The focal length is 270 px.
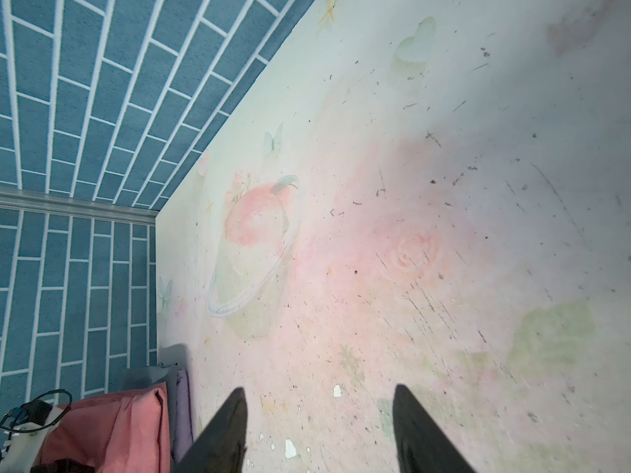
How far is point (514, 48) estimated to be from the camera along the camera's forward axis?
0.175 metres

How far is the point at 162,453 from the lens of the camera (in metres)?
0.390

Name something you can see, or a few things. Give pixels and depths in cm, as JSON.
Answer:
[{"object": "pink shirt", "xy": [114, 425], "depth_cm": 39.7}, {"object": "scuffed table", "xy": [442, 163], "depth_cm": 19.9}, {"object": "metal post", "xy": [33, 203], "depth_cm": 59.8}, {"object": "grey shirt", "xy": [152, 377], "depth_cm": 47.6}]

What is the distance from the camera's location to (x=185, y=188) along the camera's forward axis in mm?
578

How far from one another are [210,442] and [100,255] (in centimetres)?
79.2

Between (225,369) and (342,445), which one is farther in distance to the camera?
(225,369)

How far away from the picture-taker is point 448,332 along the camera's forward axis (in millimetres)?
184

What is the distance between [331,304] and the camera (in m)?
0.261

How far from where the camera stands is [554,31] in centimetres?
16.1

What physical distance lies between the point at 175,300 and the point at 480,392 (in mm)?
577

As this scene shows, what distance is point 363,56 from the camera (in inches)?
10.39

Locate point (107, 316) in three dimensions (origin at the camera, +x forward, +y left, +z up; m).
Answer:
(0.635, 0.504, -0.182)

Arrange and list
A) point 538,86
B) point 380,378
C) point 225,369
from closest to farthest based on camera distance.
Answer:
point 538,86, point 380,378, point 225,369

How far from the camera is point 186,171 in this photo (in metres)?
0.623

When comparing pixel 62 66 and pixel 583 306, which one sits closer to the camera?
pixel 583 306

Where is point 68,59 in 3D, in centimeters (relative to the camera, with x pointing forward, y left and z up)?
(35.9, 32.9, 22.0)

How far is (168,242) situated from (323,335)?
52.6 cm

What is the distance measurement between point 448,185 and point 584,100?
3.05 inches
